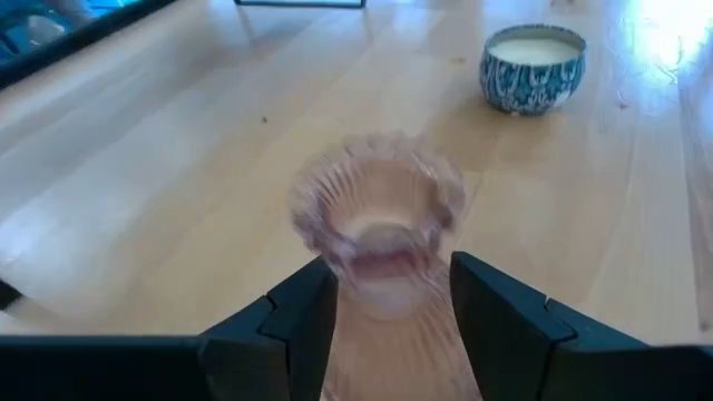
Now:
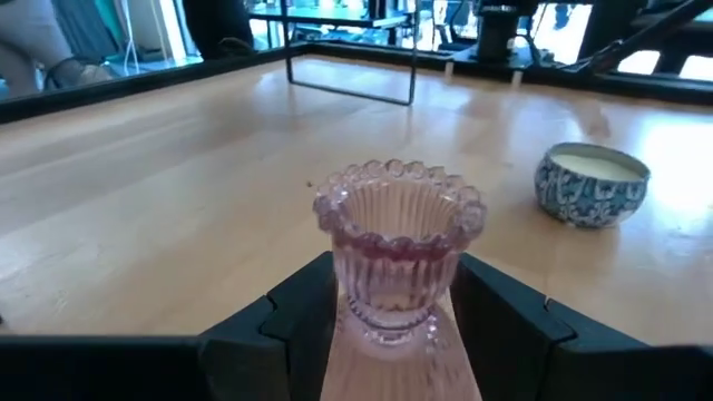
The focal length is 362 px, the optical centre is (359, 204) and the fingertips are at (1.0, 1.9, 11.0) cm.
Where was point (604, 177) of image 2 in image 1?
[539, 62]
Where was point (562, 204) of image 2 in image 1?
[502, 96]
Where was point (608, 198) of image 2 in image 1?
[543, 84]
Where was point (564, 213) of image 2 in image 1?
[506, 104]
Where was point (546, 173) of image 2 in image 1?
[486, 67]
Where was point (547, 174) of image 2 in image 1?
[487, 68]
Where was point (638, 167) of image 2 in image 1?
[577, 42]
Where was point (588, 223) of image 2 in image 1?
[529, 110]
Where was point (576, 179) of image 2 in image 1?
[512, 70]
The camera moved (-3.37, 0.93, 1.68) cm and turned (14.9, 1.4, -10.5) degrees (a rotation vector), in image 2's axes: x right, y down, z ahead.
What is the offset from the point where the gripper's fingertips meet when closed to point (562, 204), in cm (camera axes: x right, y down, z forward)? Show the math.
Match in image 1: (502, 96)
Lens distortion: small
With the camera's turn undone = (502, 96) rotated by (-14.9, -1.4, 10.5) degrees = (496, 219)
Shift in x = 496 - 562 = -66 px
Pixels from centre = 496 - 359 = 137 px
Depth = (focal length * move right - pixels from centre * move ahead) / shift = (362 * (-3.37) - 137 * 1.68) / (-66) = (-1219.94 - 230.16) / (-66) = -1450.1 / (-66) = 22.0 cm
Right of the camera = (x - centre x) * depth / focal length = (562 - 359) * 22.0 / 362 = 12.3 cm
Down from the camera = (y - centre y) * depth / focal length = (204 - 204) * 22.0 / 362 = 0.0 cm
Offset = (right, down, depth) - fingertips = (12.3, 0.0, 22.0) - (1.0, 1.9, 11.0) = (11.3, -1.9, 11.0) cm
Between the fingers? no
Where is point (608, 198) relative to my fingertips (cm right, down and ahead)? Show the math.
Match in image 1: (543, 84)
Lens distortion: small
With the camera's turn undone = (543, 84) rotated by (-14.9, -1.4, 10.5) degrees = (535, 215)
Shift in x = 535 - 608 = -73 px
Pixels from centre = 535 - 359 = 176 px
Depth = (focal length * move right - pixels from centre * move ahead) / shift = (362 * (-3.37) - 176 * 1.68) / (-73) = (-1219.94 - 295.68) / (-73) = -1515.62 / (-73) = 20.8 cm
Right of the camera: about 14.5 cm
Down from the camera: about -0.3 cm
Offset = (right, down, depth) - fingertips = (14.5, -0.3, 20.8) - (1.0, 1.9, 11.0) = (13.5, -2.2, 9.8) cm
Between the fingers? no
